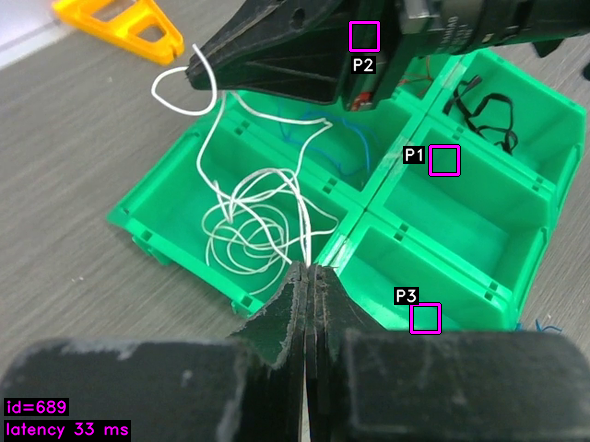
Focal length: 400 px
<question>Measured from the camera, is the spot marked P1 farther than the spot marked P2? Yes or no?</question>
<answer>yes</answer>
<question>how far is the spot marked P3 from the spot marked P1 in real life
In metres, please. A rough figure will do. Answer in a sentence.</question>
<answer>A string stretched from the spot marked P1 to the spot marked P3 would measure 0.16 m.</answer>
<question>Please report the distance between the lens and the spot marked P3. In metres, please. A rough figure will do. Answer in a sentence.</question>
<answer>The spot marked P3 lies at roughly 0.38 m from the camera.</answer>
